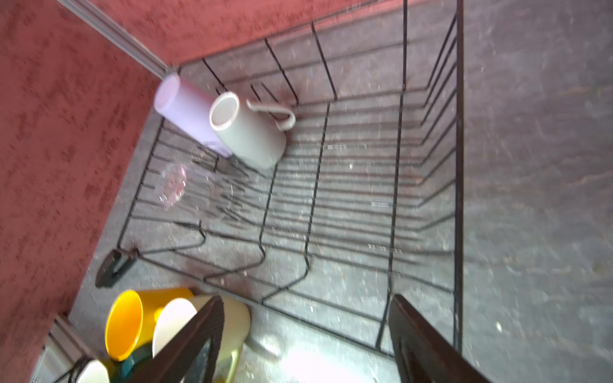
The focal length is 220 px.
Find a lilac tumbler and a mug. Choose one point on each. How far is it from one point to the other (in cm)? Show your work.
Lilac tumbler: pixel (182, 102), depth: about 31.8 cm
Mug: pixel (250, 133), depth: about 30.0 cm
Gap in the image plane: about 11.5 cm
Depth gap = 31.8 - 30.0 = 1.8 cm
Total distance = sqrt(gap in the image plane^2 + depth gap^2) = sqrt(11.5^2 + 1.8^2) = 11.6 cm
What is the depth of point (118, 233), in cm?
55.4
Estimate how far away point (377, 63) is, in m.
0.362
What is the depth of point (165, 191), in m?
0.326
